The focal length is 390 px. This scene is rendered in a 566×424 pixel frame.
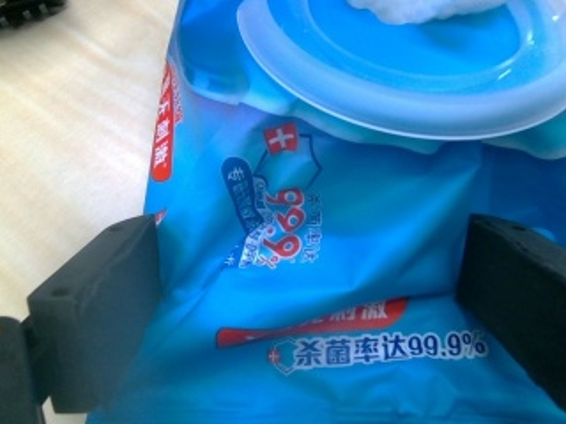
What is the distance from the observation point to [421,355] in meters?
0.087

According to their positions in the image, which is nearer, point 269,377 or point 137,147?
point 269,377

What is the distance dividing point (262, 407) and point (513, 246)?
63 millimetres

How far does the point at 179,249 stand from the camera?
0.291 feet

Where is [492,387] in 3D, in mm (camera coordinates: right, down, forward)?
(47, 39, 86)

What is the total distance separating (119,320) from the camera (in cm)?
7.3

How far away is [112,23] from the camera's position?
0.191 metres

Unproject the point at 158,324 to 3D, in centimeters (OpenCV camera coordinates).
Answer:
(-2.8, 2.6, 8.7)

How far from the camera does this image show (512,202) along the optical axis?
0.096 m

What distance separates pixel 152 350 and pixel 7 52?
0.576 ft

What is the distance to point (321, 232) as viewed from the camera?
0.285 feet

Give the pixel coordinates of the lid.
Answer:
(423,60)

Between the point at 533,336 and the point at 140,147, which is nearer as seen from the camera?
the point at 533,336

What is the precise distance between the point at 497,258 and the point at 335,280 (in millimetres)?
35

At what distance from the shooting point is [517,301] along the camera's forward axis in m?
0.078

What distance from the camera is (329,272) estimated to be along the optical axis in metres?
0.085
